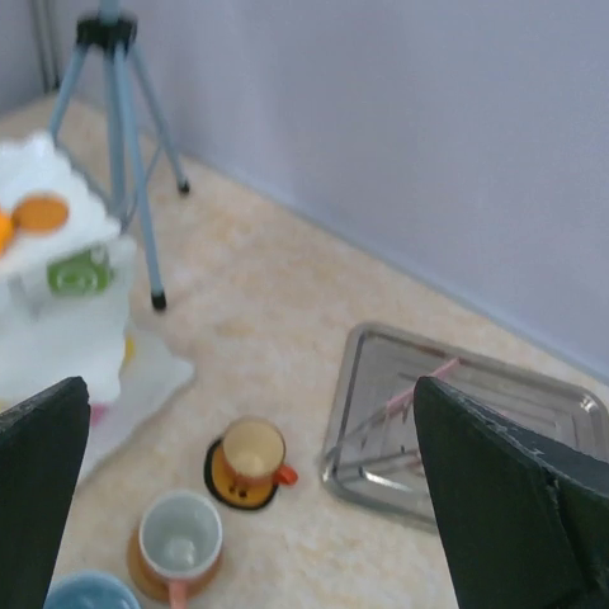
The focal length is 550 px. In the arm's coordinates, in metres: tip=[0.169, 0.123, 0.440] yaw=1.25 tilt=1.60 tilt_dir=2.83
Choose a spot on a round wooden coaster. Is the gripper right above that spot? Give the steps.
Round wooden coaster: at (151, 584)
Going straight down, the gripper lands: below the image
Gap right in the image ≈ -0.027 m
Gap up in the image ≈ 0.059 m
Image right, in the arm's axes = (cos(yaw), sin(yaw)) = (cos(1.25), sin(1.25)) = (0.315, 0.949)
Image up, in the arm's axes = (-sin(yaw), cos(yaw)) = (-0.949, 0.315)
Move = gap right * image right + gap up * image up = -0.027 * (0.315, 0.949) + 0.059 * (-0.949, 0.315) = (-0.064, -0.007) m
Goal = tip + move = (0.169, 0.123) + (-0.064, -0.007) = (0.105, 0.116) m
Length of the move = sqrt((-0.064)^2 + (-0.007)^2) = 0.064 m
Lined up (within 0.02 m)? 0.064 >= 0.02, so no
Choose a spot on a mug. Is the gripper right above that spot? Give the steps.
Mug: at (180, 529)
Going straight down, the gripper lands: below the image
Gap right in the image ≈ -0.006 m
Gap up in the image ≈ 0.101 m
Image right, in the arm's axes = (cos(yaw), sin(yaw)) = (cos(1.25), sin(1.25)) = (0.315, 0.949)
Image up, in the arm's axes = (-sin(yaw), cos(yaw)) = (-0.949, 0.315)
Move = gap right * image right + gap up * image up = -0.006 * (0.315, 0.949) + 0.101 * (-0.949, 0.315) = (-0.098, 0.026) m
Goal = tip + move = (0.169, 0.123) + (-0.098, 0.026) = (0.071, 0.149) m
Length of the move = sqrt((-0.098)^2 + 0.026^2) = 0.101 m
Lined up (within 0.02 m)? 0.101 >= 0.02, so no
